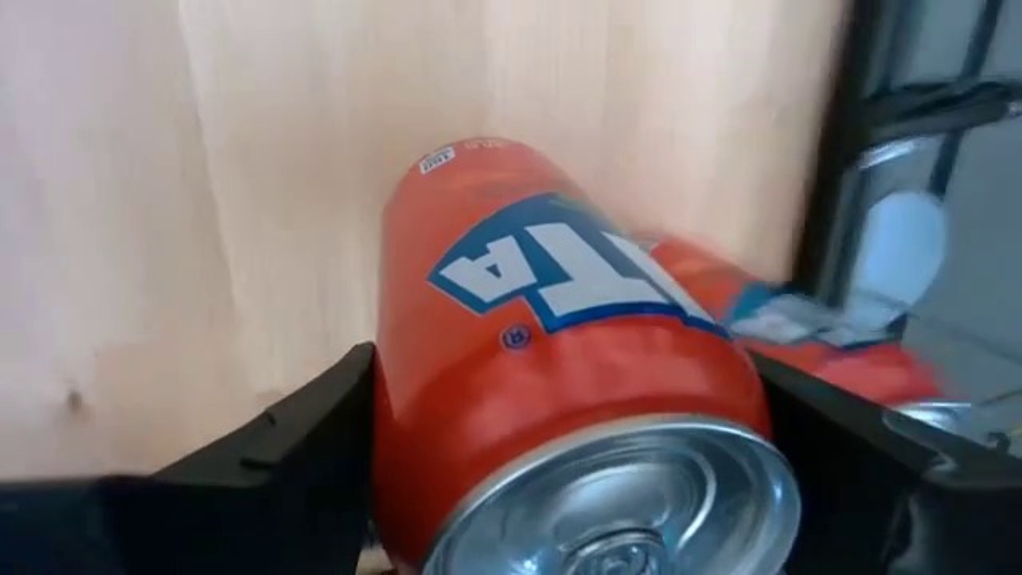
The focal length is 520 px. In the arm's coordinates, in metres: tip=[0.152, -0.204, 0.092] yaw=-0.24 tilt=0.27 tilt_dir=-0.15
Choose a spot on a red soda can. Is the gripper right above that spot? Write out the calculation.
Red soda can: pixel (577, 457)
Where the gripper would land: (553, 376)
Gap right in the picture ~ -0.012 m, ignoring height (the point only appears right of the landing spot because of the viewpoint)
Gap up in the picture ~ 0.010 m, ignoring height (the point only appears below the landing spot because of the viewpoint)
Picture right, in the arm's axes = (cos(yaw), sin(yaw)) = (cos(-0.24), sin(-0.24)) = (0.971, -0.238)
Picture up, in the arm's axes = (-sin(yaw), cos(yaw)) = (0.238, 0.971)
Move = gap right * picture right + gap up * picture up = -0.012 * (0.971, -0.238) + 0.010 * (0.238, 0.971) = (-0.009, 0.013) m
Target = tip + move = (0.152, -0.204) + (-0.009, 0.013) = (0.143, -0.191) m
Distance to move = sqrt((-0.009)**2 + 0.013**2) = 0.016 m
Lined up (within 0.02 m)? 0.016 < 0.02, so yes
